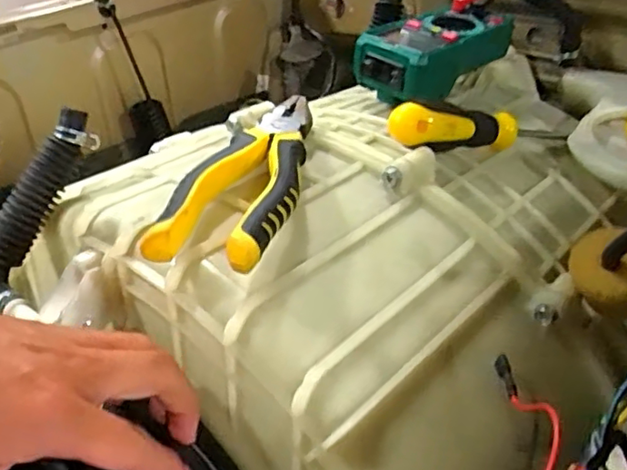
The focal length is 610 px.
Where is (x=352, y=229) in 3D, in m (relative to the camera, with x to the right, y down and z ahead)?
(0.021, -0.003, 0.328)

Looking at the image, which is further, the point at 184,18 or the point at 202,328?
the point at 184,18

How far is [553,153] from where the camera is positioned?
1.511ft

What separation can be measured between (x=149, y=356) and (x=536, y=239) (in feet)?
0.780

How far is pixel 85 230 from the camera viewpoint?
1.094ft

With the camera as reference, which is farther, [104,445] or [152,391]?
[152,391]

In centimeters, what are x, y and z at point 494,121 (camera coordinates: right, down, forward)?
(12.3, -7.7, 41.5)

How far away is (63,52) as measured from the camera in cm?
55.6

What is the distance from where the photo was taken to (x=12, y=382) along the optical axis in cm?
22.6

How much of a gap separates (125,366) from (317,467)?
9.3cm

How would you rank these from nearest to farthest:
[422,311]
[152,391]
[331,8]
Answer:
1. [152,391]
2. [422,311]
3. [331,8]

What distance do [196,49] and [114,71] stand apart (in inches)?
6.17

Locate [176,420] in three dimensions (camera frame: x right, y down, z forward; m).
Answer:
(-0.065, 0.088, 0.289)

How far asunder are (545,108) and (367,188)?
9.18 inches

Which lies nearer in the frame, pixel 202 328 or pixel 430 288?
pixel 202 328

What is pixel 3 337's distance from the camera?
244 millimetres

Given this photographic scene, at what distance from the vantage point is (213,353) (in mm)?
284

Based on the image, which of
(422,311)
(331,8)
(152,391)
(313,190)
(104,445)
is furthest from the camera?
(331,8)

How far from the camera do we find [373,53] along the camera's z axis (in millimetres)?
452

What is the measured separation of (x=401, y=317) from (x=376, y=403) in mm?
51

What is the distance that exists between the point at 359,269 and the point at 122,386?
124 millimetres

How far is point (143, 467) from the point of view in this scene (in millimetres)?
259

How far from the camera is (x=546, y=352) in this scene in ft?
1.072
